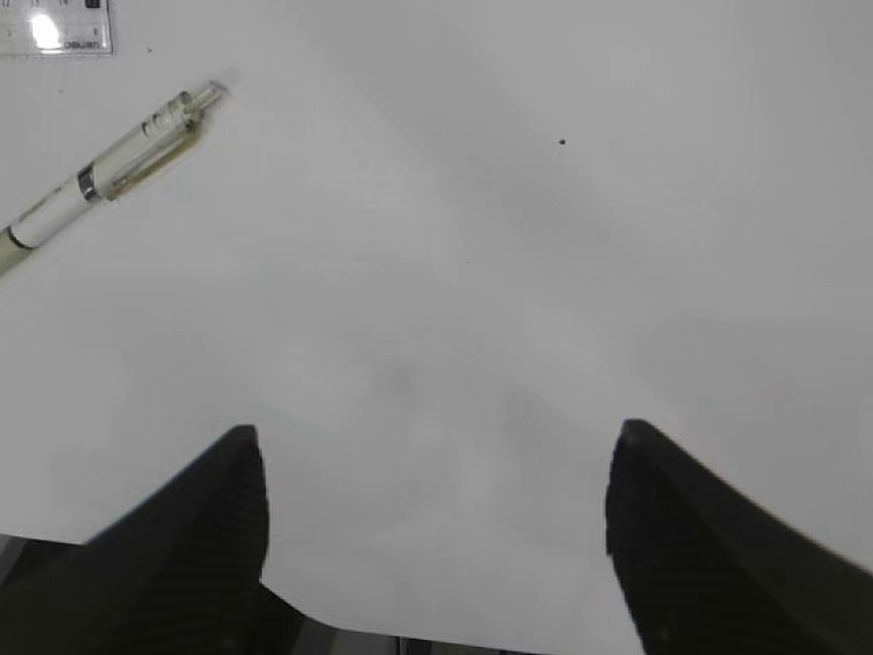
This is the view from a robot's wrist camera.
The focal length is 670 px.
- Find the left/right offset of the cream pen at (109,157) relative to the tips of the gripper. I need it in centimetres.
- 11.4 centimetres to the left.
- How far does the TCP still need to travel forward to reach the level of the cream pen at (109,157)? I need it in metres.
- 0.147 metres.
